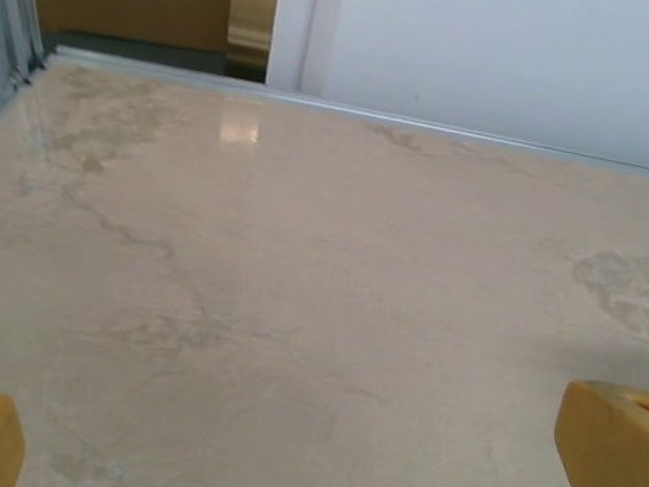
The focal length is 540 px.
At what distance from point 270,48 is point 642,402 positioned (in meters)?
0.54

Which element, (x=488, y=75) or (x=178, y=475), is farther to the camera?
(x=488, y=75)

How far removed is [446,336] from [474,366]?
24 mm

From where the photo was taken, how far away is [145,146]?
1.362 ft

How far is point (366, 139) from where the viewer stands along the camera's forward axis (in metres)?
0.48

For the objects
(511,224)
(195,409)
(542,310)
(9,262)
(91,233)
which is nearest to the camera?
(195,409)

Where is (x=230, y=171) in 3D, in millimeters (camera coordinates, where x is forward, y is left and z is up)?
(412, 73, 55)

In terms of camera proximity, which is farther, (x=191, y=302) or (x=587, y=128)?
(x=587, y=128)

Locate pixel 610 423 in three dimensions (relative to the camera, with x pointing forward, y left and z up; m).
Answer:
(0.085, -0.042, -0.027)

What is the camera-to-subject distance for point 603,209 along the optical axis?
469 millimetres

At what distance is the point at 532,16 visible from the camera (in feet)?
1.70

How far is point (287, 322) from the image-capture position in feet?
1.07

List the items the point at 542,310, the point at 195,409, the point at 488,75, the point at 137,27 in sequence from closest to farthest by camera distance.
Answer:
the point at 195,409 → the point at 542,310 → the point at 488,75 → the point at 137,27

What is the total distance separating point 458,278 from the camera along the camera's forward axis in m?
0.38

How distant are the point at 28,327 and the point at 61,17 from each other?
198.9 cm

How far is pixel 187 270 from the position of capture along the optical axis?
1.111 ft

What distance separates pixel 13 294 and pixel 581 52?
538 mm

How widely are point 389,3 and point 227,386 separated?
40.4 centimetres

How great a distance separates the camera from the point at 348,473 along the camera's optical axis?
0.27m

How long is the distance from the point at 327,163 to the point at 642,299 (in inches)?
9.74

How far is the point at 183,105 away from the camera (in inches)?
18.24

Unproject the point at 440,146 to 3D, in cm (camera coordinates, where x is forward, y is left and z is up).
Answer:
(49.1, -10.3, 8.7)

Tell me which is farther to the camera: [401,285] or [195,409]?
[401,285]
